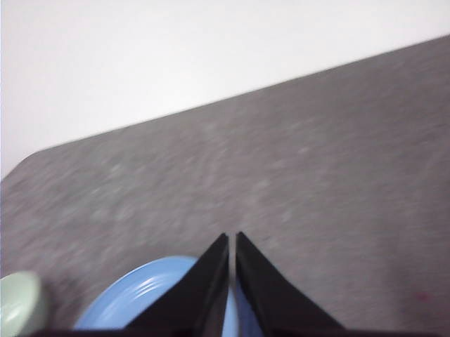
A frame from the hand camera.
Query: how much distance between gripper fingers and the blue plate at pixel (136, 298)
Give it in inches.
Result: 12.2in
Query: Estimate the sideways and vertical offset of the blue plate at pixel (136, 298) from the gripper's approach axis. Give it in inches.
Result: left 4.4in, down 8.4in
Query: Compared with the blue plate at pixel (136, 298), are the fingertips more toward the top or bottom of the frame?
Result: top
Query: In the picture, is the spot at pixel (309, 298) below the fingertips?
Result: yes
